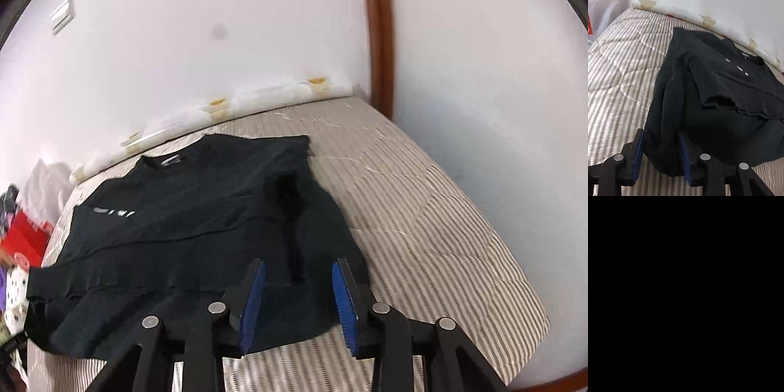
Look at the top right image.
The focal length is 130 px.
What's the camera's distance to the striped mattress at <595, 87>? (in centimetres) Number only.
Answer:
16.6
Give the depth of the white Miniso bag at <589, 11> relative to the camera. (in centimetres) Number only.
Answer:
28.8
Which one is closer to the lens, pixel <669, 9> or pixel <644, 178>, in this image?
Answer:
pixel <644, 178>
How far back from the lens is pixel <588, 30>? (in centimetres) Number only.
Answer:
34.1
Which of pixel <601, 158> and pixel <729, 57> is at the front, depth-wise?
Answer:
pixel <601, 158>
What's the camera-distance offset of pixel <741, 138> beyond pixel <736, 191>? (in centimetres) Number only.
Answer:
12.8
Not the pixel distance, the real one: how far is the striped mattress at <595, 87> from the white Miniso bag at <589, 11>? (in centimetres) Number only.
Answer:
36.9
